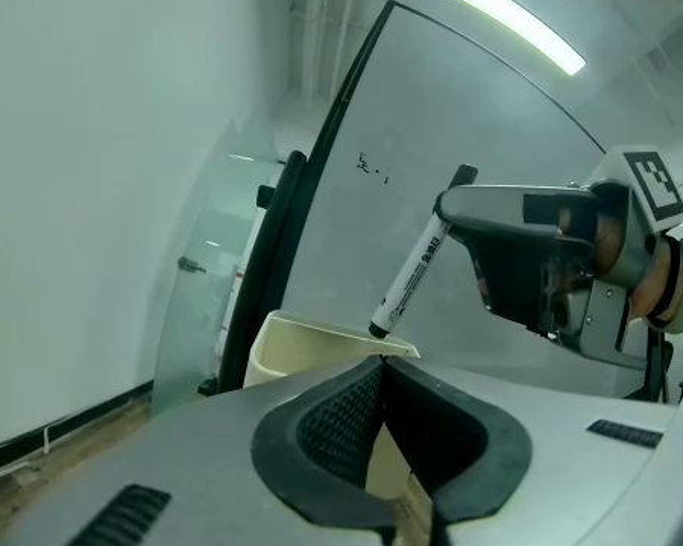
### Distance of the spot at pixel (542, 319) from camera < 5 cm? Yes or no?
no

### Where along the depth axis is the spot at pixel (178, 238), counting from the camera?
160.9 cm

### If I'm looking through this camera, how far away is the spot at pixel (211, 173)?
176.0 cm

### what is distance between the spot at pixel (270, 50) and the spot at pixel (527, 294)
294.5 cm

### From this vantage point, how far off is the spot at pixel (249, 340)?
21.8 cm

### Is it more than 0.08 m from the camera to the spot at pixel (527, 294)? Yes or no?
yes

